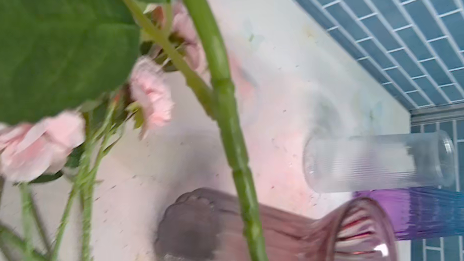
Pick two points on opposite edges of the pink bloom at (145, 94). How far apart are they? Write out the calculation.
Actual size ≈ 3.4 cm
Opposite edges: (131, 99), (168, 88)
Apparent size = sqrt((168 - 131)^2 + (99 - 88)^2) = 39 px
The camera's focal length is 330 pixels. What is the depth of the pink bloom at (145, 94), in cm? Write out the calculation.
Distance from the camera = focal length * actual size / apparent size = 330 * 3.4 / 39 = 28.8 cm
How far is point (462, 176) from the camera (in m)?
0.818
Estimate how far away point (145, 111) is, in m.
0.308
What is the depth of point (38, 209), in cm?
28.7
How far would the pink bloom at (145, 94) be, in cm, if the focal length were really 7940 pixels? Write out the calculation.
Distance from the camera = focal length * actual size / apparent size = 7940 * 3.4 / 39 = 692.2 cm
